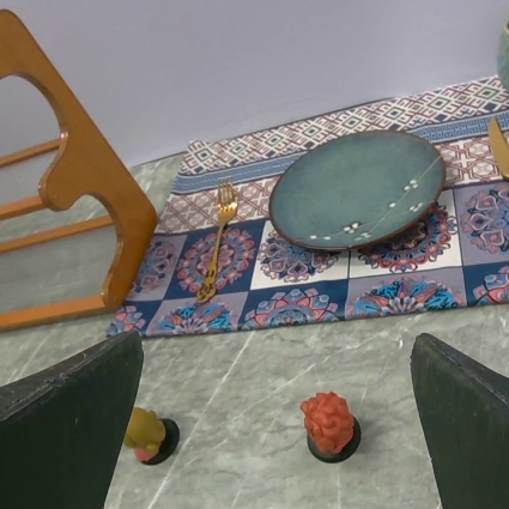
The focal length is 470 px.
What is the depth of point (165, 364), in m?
0.517
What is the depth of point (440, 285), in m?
0.457
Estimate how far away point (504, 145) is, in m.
0.548
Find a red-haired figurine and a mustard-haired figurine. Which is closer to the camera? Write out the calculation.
Red-haired figurine: at (332, 428), depth: about 35.3 cm
Mustard-haired figurine: at (151, 436), depth: about 42.5 cm
Compare the depths: 35.3 < 42.5
Closer to the camera: red-haired figurine
